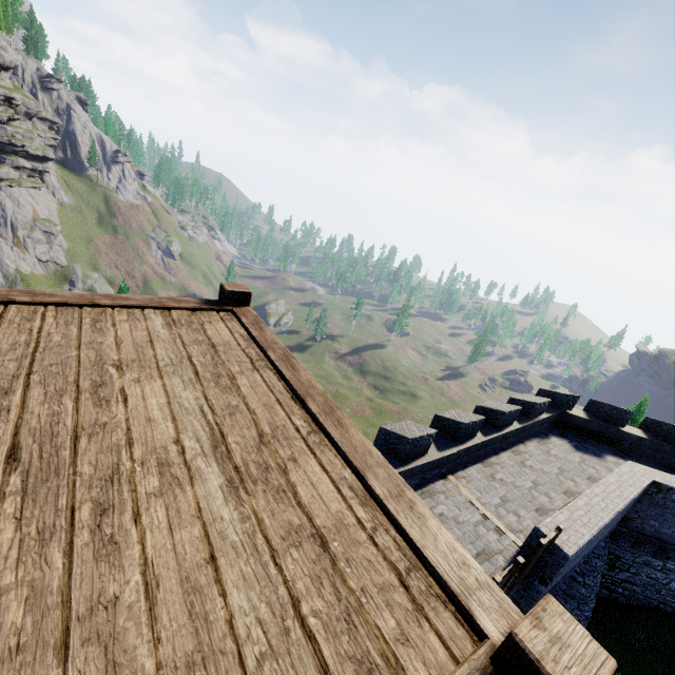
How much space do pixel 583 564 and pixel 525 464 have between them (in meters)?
5.76

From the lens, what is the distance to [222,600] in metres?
1.33

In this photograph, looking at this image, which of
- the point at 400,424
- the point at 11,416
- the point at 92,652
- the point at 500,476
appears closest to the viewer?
the point at 92,652

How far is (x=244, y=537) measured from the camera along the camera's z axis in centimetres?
157

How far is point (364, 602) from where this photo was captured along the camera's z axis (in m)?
1.45

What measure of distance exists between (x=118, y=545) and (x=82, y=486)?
383 mm

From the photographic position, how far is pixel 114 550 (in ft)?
4.54

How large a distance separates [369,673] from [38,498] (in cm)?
155

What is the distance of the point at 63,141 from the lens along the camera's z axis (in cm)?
7800

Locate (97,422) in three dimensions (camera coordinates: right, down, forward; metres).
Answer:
(-1.39, 0.49, 1.96)

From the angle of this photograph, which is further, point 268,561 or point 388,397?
point 388,397

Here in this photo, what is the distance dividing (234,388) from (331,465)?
0.98 m

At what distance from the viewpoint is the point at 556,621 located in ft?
4.36

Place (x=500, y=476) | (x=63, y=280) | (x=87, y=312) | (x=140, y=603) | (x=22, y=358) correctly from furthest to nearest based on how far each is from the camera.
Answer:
(x=63, y=280) > (x=500, y=476) > (x=87, y=312) > (x=22, y=358) > (x=140, y=603)

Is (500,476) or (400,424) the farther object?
(500,476)

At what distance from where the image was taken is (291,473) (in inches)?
78.5

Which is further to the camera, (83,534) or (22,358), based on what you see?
(22,358)

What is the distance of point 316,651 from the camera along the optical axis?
4.16 feet

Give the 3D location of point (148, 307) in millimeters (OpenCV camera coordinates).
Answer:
(-1929, -306, 3439)

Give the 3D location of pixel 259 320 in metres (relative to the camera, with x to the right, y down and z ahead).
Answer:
(-0.88, -0.20, 3.82)

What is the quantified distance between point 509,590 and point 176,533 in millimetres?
10281

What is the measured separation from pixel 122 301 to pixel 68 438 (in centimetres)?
191

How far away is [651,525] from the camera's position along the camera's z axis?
14406 millimetres
